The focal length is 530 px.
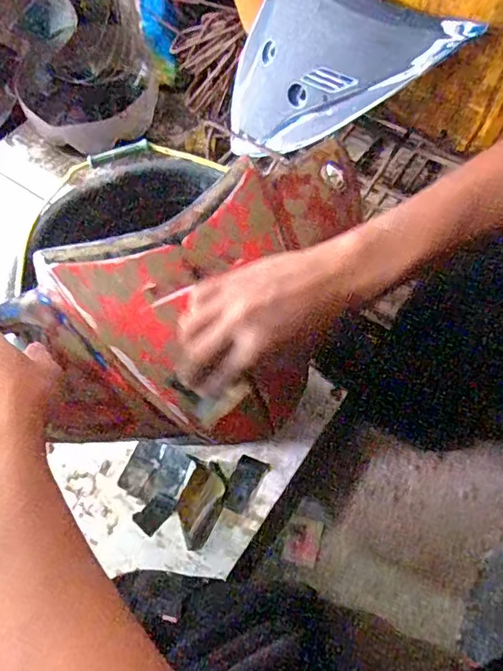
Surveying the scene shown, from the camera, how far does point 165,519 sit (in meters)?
0.710

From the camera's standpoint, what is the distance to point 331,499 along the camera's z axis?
74.9 centimetres

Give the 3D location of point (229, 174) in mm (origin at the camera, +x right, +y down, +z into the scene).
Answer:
(-19, -136, 450)

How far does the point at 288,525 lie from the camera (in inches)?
28.44

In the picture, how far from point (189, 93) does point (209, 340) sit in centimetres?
76.2

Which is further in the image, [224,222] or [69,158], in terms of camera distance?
[69,158]

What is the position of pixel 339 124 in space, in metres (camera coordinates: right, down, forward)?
(0.110, -0.266, 0.671)

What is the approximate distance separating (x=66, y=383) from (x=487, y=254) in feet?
1.125

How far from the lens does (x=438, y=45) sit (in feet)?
1.896

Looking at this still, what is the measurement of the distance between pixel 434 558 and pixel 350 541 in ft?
0.373

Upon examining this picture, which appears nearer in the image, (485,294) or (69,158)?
(485,294)

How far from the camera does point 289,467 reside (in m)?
0.734

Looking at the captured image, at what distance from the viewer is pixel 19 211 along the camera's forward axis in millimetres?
944

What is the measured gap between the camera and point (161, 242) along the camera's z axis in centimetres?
41.6

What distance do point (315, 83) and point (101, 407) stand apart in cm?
47.8

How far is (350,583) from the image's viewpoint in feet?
2.276

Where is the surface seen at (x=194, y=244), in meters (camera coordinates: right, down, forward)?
(-0.045, -0.072, 0.418)

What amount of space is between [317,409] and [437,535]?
235mm

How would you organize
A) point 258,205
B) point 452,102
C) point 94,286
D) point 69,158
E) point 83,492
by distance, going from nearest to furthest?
point 94,286
point 258,205
point 452,102
point 83,492
point 69,158

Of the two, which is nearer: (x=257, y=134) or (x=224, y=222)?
(x=224, y=222)

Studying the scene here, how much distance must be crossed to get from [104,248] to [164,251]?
1.82 inches

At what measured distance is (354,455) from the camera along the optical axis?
0.776m

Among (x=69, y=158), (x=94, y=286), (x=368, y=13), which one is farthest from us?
(x=69, y=158)
